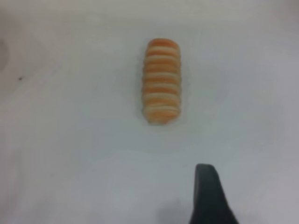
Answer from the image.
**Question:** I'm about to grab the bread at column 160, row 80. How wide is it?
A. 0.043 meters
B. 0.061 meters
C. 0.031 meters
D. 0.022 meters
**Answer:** B

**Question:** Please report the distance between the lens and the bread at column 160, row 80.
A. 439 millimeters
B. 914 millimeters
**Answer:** A

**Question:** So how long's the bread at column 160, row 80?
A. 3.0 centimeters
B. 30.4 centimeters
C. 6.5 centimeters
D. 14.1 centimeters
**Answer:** D

